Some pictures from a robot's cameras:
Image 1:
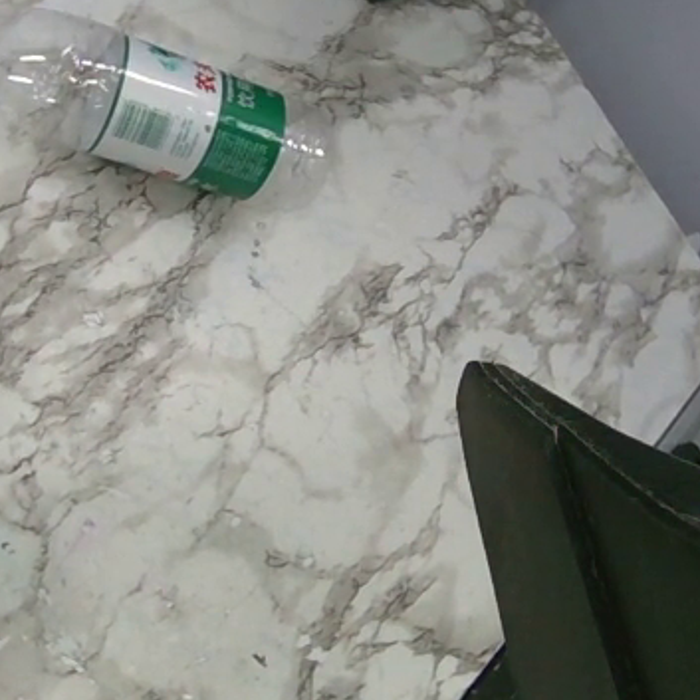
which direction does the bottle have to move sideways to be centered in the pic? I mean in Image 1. Right
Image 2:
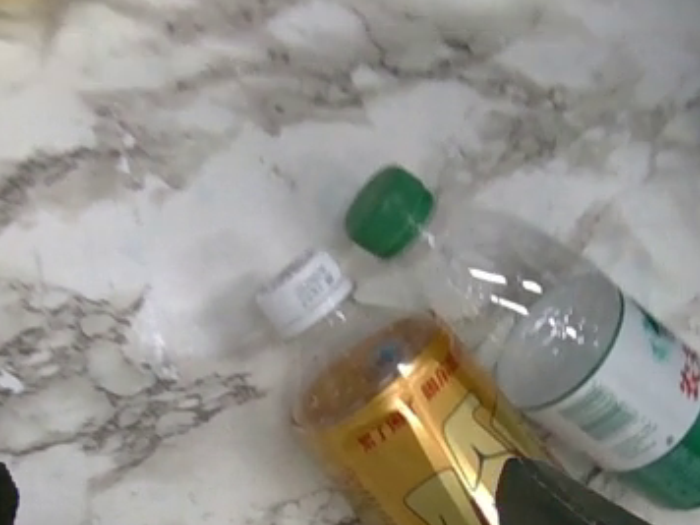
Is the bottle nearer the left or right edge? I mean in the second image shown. Right
